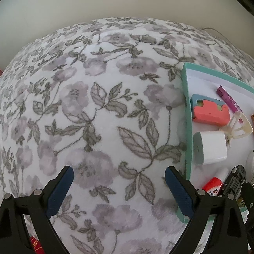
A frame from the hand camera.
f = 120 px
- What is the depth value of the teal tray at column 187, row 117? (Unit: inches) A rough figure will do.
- About 6 inches.
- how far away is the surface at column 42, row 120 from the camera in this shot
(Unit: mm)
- About 192 millimetres.
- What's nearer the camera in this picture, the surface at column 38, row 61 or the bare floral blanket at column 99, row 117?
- The bare floral blanket at column 99, row 117.
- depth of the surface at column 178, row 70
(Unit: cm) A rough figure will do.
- About 20 centimetres.
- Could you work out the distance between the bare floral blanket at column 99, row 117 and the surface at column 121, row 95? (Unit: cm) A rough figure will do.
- About 5 centimetres.
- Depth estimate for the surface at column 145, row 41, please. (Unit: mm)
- About 231 millimetres.
